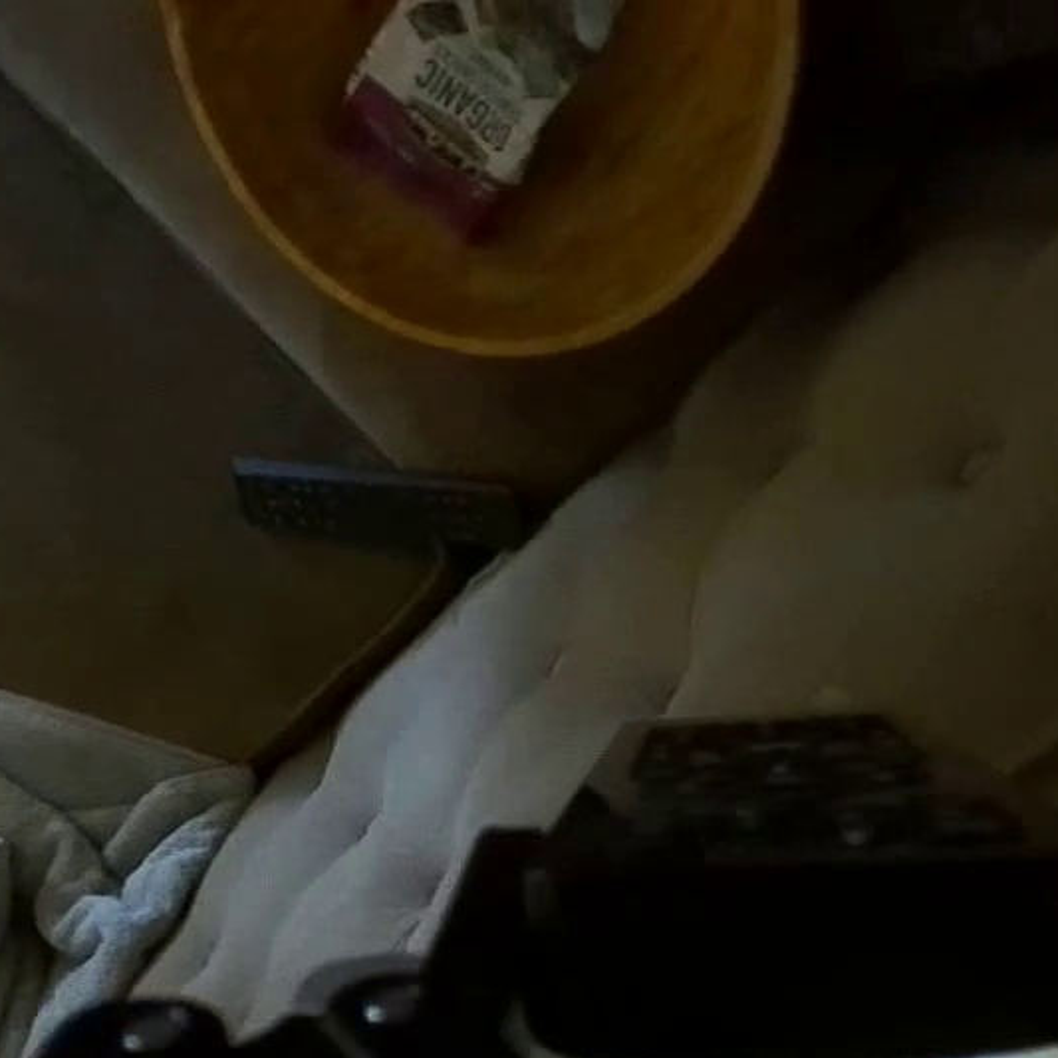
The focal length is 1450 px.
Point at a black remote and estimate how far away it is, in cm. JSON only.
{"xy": [368, 509], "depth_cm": 88.3}
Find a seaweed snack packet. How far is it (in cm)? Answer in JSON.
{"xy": [475, 62], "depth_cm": 68.4}
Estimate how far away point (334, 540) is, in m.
0.916
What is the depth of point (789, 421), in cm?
69.6
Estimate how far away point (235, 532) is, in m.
0.925
